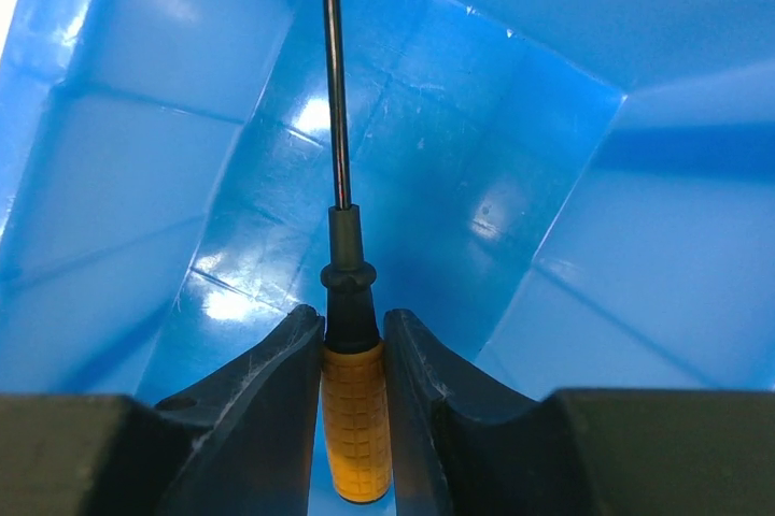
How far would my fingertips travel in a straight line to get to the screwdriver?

0.024 metres

